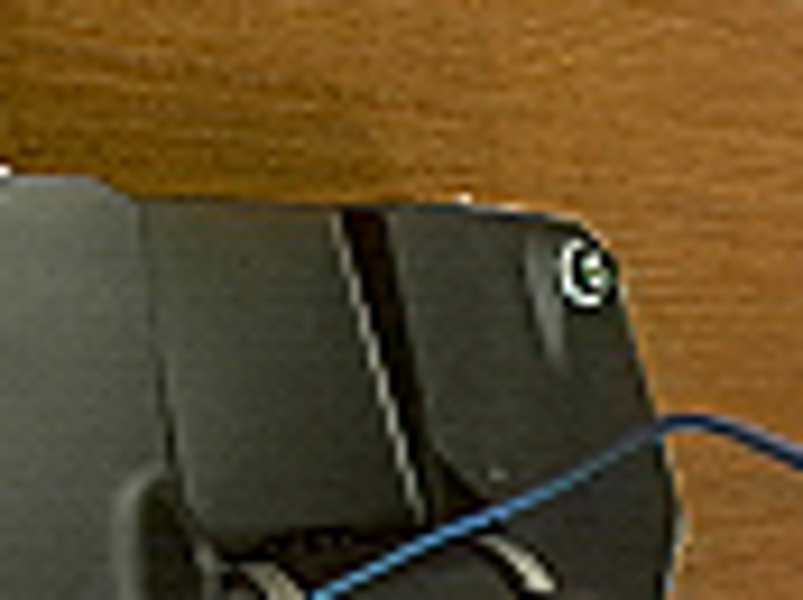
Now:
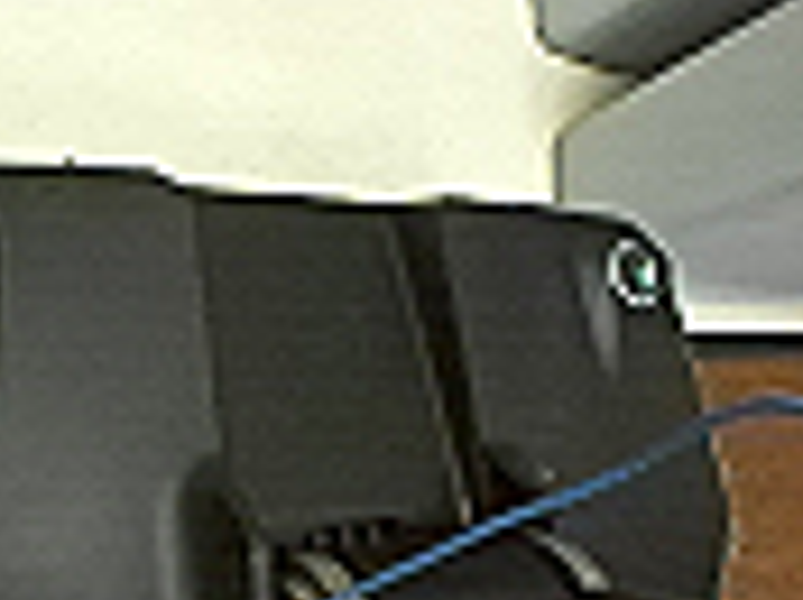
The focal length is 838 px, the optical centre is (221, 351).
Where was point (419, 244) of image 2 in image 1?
[371, 248]
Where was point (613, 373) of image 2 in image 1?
[563, 374]
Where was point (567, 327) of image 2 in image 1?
[517, 330]
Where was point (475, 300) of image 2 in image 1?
[425, 305]
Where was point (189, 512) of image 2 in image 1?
[137, 529]
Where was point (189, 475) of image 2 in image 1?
[139, 493]
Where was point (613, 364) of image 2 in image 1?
[562, 365]
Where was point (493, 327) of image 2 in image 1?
[444, 332]
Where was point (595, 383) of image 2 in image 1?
[544, 385]
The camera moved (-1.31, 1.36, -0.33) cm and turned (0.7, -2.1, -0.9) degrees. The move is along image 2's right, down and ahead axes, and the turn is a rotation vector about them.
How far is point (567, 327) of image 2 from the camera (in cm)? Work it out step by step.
In image 1: (517, 330)
Lens distortion: small
With the camera's turn undone = (517, 330) rotated by (-0.7, 2.1, 0.9) degrees = (552, 345)
Parallax in y = 345 - 327 = 18 px
Pixels from centre = 345 - 351 = -6 px
Depth = (focal length * move down - pixels from centre * move ahead) / parallax = (838 * 1.36 - (-6) * (-0.33)) / 18 = (1139.68 - 1.98) / 18 = 1137.7 / 18 = 63.2 cm
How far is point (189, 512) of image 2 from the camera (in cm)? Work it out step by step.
In image 1: (137, 529)
Lens distortion: small
With the camera's turn undone = (137, 529) rotated by (-0.7, 2.1, 0.9) degrees = (165, 538)
Parallax in y = 538 - 512 = 26 px
Pixels from centre = 538 - 351 = 187 px
Depth = (focal length * move down - pixels from centre * move ahead) / parallax = (838 * 1.36 - 187 * (-0.33)) / 26 = (1139.68 - (-61.71)) / 26 = 1201.39 / 26 = 46.2 cm
